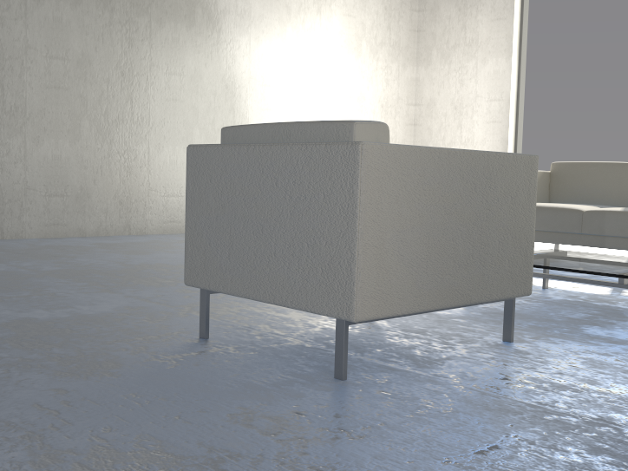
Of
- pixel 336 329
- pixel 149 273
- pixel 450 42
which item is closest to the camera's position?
pixel 336 329

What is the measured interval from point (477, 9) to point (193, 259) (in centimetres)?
617

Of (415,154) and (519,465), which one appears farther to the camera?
(415,154)

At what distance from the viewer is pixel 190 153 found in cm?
235

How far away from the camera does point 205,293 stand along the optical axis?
2345 millimetres

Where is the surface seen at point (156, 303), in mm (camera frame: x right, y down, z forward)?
(-609, 262, 2976)

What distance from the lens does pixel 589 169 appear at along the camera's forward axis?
500cm

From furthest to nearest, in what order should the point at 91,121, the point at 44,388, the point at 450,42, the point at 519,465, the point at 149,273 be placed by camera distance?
the point at 450,42
the point at 91,121
the point at 149,273
the point at 44,388
the point at 519,465

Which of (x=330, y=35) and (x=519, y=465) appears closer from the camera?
(x=519, y=465)

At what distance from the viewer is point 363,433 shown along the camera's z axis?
1533mm

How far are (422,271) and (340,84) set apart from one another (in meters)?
5.74

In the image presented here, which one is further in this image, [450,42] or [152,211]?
[450,42]

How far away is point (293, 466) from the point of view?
135 centimetres

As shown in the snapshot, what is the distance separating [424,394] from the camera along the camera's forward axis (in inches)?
71.9

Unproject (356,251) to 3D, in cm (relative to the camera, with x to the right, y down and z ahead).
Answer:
(10, 4, 185)

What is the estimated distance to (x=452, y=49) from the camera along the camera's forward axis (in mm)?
7928

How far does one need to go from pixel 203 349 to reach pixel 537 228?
9.61ft

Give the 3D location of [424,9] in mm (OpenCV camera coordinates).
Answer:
(1179, -2413, 8179)

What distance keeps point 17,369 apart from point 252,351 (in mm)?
632

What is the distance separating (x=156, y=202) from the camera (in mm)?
6224

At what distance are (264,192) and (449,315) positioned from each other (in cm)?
112

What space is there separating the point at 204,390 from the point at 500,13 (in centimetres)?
658

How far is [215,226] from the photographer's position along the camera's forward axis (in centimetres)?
227
